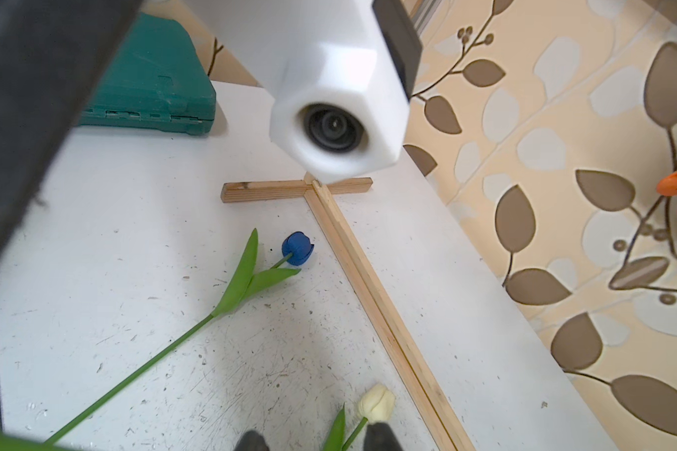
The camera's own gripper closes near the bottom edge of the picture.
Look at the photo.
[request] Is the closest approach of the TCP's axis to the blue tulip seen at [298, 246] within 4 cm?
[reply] No.
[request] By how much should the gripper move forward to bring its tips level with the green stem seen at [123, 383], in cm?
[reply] The green stem seen at [123, 383] is 14.8 cm ahead.
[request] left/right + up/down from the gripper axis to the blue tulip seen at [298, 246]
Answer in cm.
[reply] The sideways and vertical offset from the gripper's axis to the blue tulip seen at [298, 246] is 1.9 cm to the left and 8.9 cm down.
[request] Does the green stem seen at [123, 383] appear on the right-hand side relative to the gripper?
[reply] No.
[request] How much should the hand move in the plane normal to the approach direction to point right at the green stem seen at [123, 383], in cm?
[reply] The sideways and vertical offset from the gripper's axis to the green stem seen at [123, 383] is 16.4 cm to the left and 13.1 cm down.
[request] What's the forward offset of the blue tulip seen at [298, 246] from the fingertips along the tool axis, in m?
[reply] Roughly 0.327 m.
